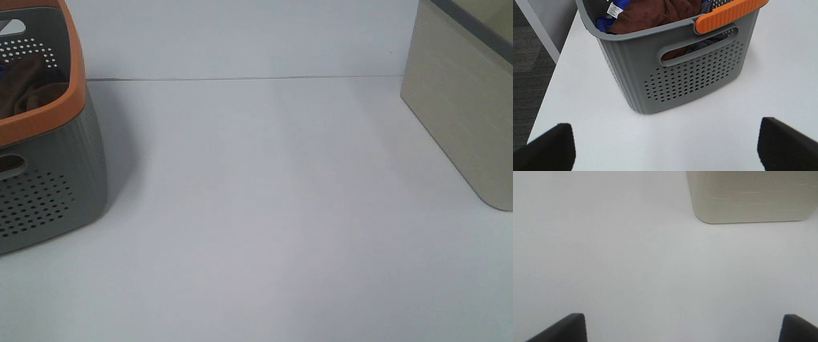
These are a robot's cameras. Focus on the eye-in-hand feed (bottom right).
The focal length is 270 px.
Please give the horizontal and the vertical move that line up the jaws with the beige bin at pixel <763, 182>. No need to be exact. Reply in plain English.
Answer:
Jog 12 cm to the right and 4 cm up.
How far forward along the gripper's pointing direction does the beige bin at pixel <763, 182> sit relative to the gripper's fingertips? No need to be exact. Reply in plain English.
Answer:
Estimated 29 cm.
